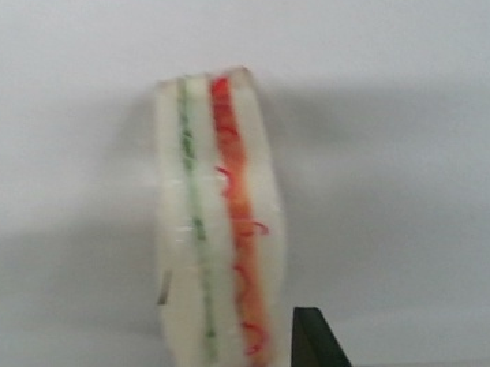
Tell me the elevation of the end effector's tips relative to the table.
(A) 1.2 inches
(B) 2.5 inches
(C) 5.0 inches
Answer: C
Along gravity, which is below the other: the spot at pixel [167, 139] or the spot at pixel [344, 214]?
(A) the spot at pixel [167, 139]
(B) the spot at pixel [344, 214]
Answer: B
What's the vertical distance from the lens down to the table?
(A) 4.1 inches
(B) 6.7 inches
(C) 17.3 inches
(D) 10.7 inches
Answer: D
